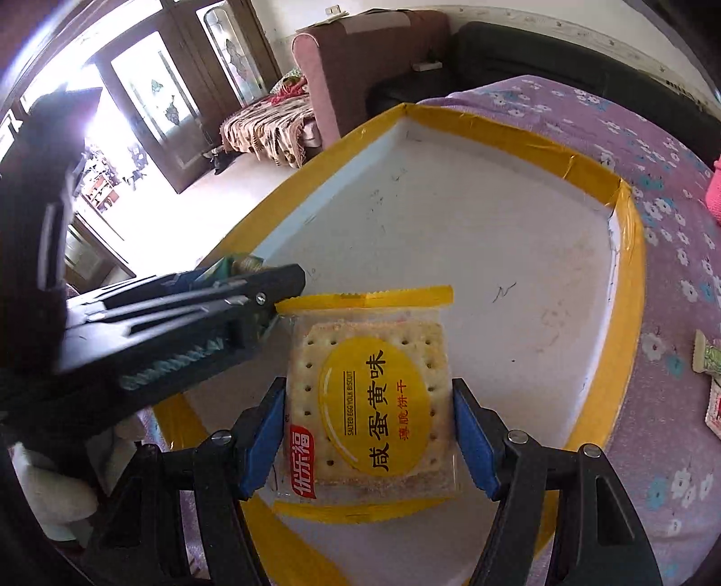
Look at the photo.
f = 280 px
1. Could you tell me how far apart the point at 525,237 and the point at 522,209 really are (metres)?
0.030 m
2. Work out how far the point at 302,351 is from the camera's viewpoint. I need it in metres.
0.107 m
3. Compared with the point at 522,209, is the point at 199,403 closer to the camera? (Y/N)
Y
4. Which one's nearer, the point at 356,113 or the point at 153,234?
the point at 356,113
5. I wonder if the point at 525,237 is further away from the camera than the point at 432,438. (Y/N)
Y
